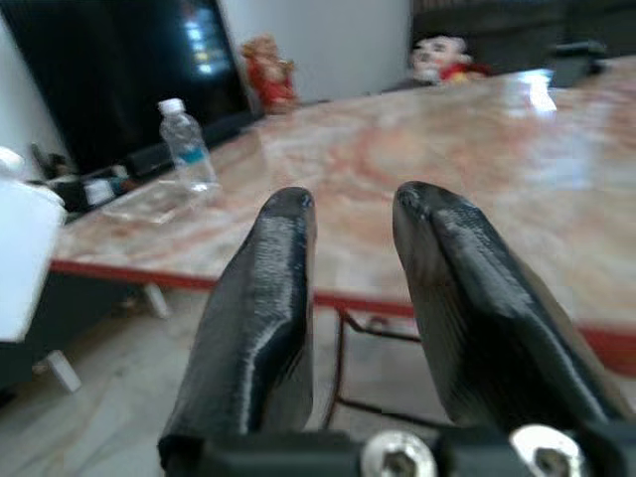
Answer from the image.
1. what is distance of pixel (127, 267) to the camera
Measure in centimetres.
That's 46.0 cm.
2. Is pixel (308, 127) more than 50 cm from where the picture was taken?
Yes
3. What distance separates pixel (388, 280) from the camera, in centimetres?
Around 31.0 cm.
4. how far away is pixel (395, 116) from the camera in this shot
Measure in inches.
Looks like 36.8 in.
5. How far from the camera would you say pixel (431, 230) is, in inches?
About 2.8 in.
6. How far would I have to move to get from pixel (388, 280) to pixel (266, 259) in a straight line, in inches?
Roughly 10.0 in in a straight line.
